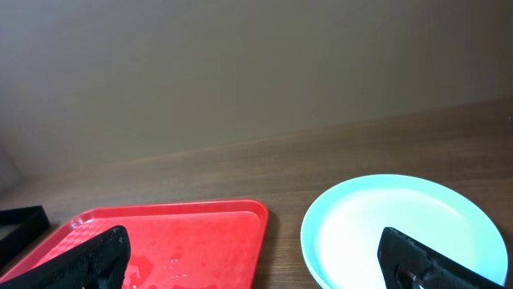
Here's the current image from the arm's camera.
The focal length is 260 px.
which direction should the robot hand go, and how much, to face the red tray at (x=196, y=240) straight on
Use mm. left: 84 mm, down: 211 mm
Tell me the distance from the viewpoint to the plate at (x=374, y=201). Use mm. 333 mm
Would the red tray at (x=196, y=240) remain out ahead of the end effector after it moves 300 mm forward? no
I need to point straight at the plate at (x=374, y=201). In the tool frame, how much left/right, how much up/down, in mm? right: 153 mm, down: 135 mm
